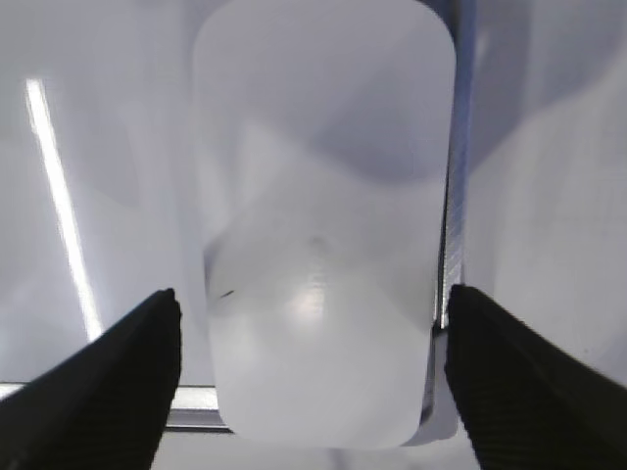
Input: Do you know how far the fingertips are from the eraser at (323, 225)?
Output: 0.9 inches
